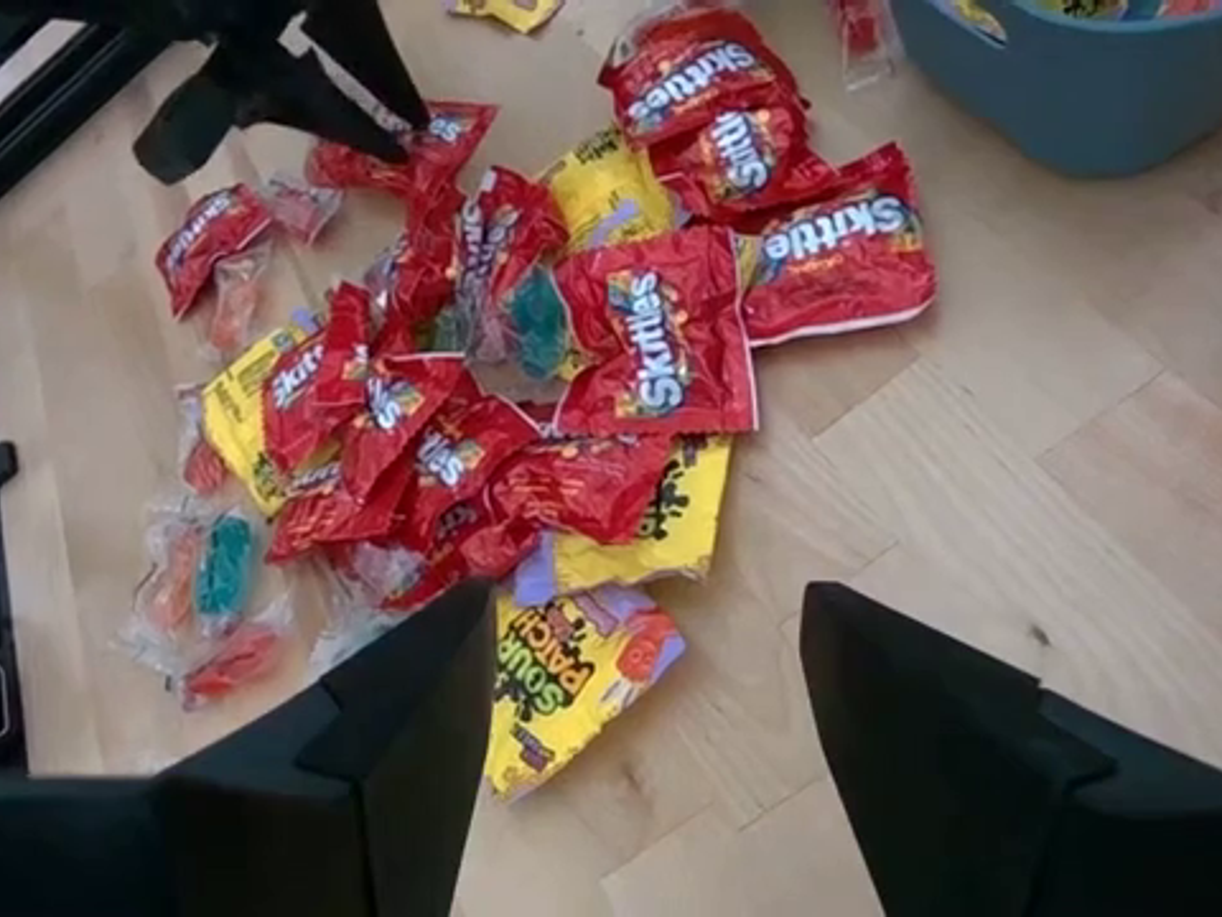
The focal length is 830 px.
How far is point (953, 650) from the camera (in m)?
0.08
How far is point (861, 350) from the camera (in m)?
0.29
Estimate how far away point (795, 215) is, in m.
0.31
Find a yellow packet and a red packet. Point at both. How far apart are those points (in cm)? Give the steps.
Yellow packet: at (614, 205), depth ≈ 34.6 cm
Red packet: at (841, 268), depth ≈ 29.4 cm
Difference in the image plane ≈ 8.8 cm
Depth difference = 34.6 − 29.4 = 5.2 cm
Distance = √(difference in the image plane² + depth difference²) = √(8.8² + 5.2²) = 10.2 cm
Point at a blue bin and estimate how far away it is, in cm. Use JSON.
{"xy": [1101, 90], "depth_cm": 23.4}
